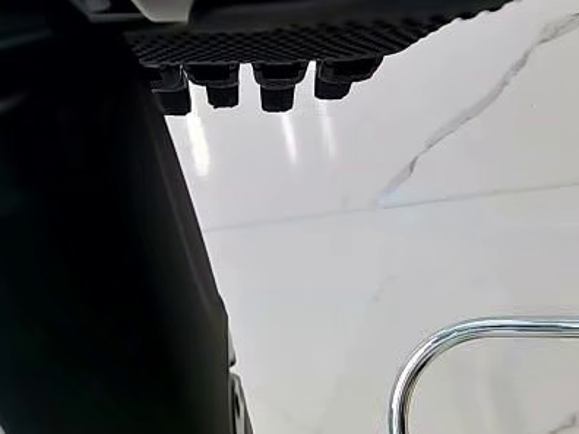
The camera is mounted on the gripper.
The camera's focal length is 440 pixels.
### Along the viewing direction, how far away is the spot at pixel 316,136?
Maybe 569 mm.

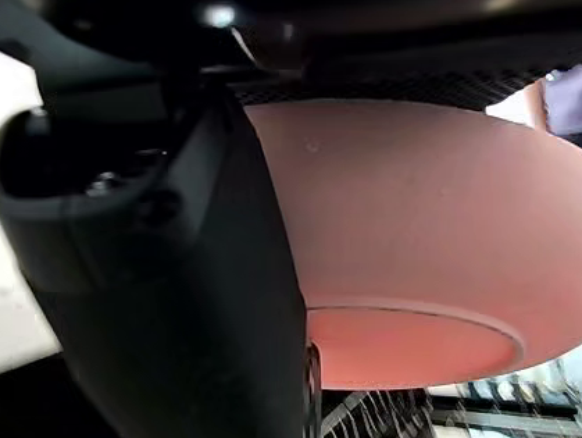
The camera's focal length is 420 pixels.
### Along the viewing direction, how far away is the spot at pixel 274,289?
Maybe 66 mm.

